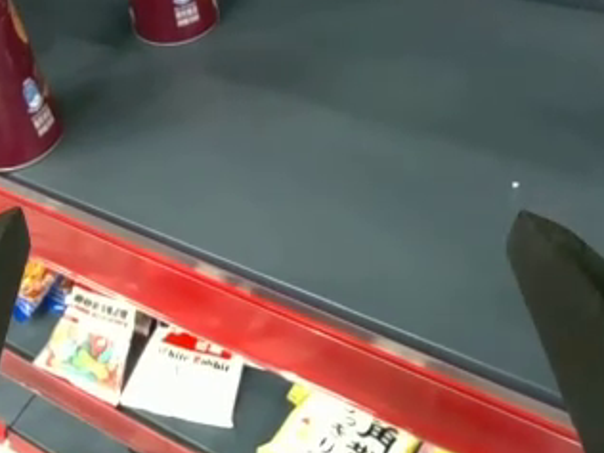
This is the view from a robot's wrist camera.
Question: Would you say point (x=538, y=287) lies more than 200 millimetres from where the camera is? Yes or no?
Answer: No.

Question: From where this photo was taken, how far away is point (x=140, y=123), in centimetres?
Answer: Point (x=140, y=123) sits about 39.5 centimetres away.

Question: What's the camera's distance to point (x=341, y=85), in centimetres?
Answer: It's 41.3 centimetres away.

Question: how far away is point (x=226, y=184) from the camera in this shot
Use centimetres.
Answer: Its depth is about 35.7 centimetres.

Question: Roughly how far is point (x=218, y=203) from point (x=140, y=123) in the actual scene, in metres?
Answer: Straight line: 0.091 metres.

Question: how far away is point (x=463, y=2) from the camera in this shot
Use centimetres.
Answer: Around 47.2 centimetres.

